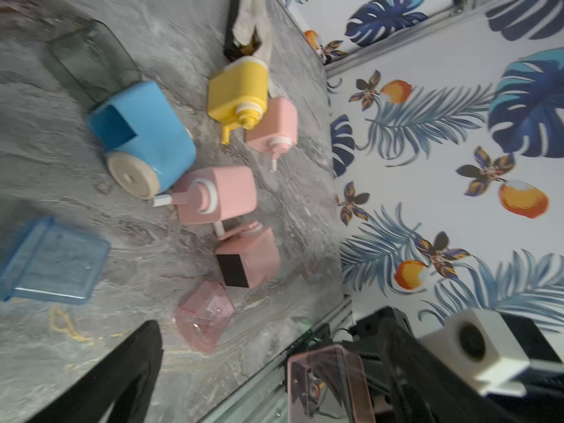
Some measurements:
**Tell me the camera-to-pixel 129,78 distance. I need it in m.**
0.236m

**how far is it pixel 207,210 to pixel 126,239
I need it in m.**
0.084m

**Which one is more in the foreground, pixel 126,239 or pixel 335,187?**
Pixel 126,239

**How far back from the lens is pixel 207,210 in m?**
0.234m

